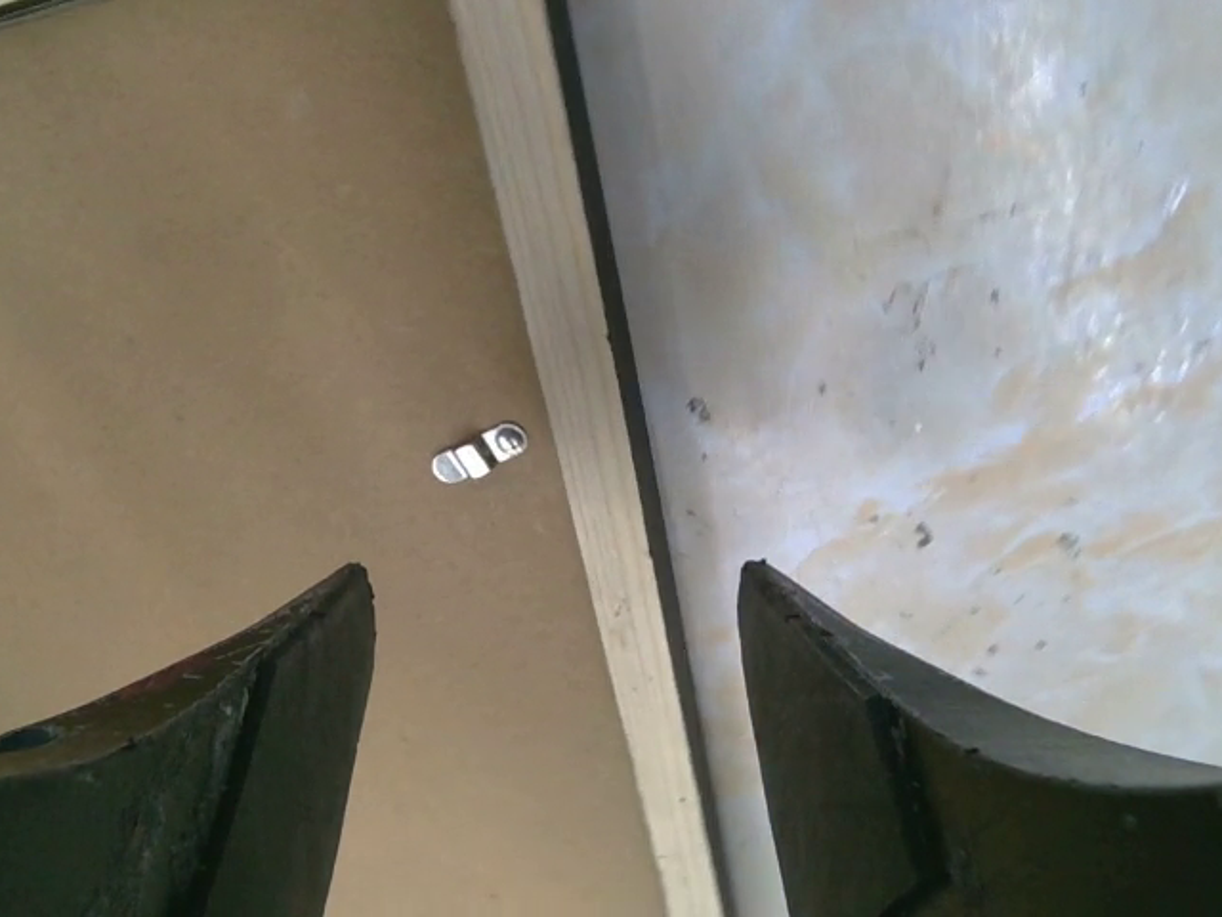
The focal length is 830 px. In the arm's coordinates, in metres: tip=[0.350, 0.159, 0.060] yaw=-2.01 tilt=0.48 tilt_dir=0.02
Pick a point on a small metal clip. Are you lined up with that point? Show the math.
Small metal clip: at (463, 463)
Going straight down, the gripper lands at: (588, 507)
Offset right in the picture ≈ -0.032 m
Offset up in the picture ≈ 0.000 m
Picture right, in the arm's axes = (cos(yaw), sin(yaw)) = (cos(-2.01), sin(-2.01)) = (-0.425, -0.905)
Picture up, in the arm's axes = (-sin(yaw), cos(yaw)) = (0.905, -0.425)
Move = offset right × picture right + offset up × picture up = -0.032 × (-0.425, -0.905) + 0.000 × (0.905, -0.425) = (0.014, 0.029) m
New position = tip + move = (0.350, 0.159) + (0.014, 0.029) = (0.364, 0.188) m
Length of the move = √(0.014² + 0.029²) = 0.032 m
Lined up (within 0.02 m)? 0.032 ≥ 0.02, so no
